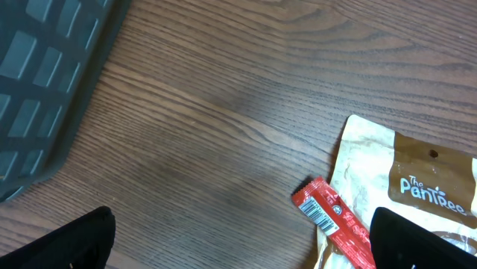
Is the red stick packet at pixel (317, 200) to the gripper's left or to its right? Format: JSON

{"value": "right"}

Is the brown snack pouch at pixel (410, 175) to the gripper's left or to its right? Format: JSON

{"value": "right"}

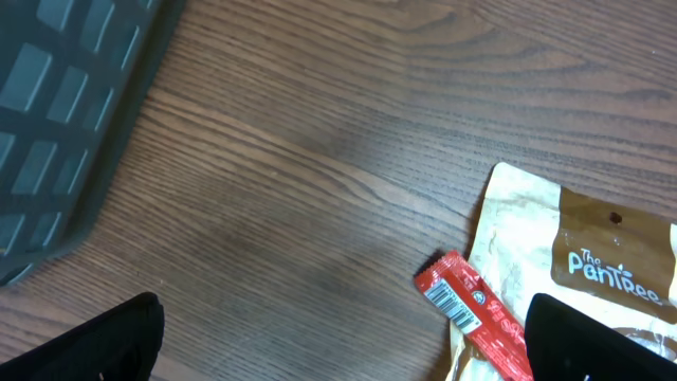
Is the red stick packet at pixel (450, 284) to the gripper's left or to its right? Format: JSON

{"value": "right"}

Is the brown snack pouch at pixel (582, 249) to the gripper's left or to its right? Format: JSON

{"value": "right"}

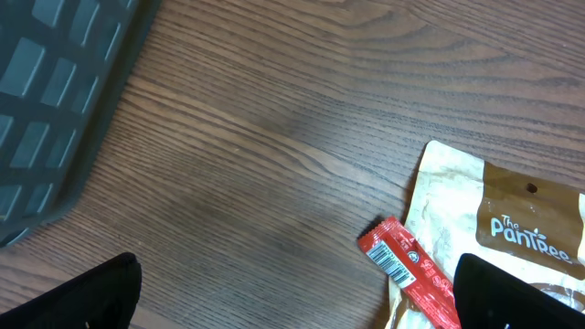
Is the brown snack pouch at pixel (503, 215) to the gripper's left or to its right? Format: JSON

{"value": "right"}

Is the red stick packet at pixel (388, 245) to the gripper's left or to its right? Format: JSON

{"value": "right"}

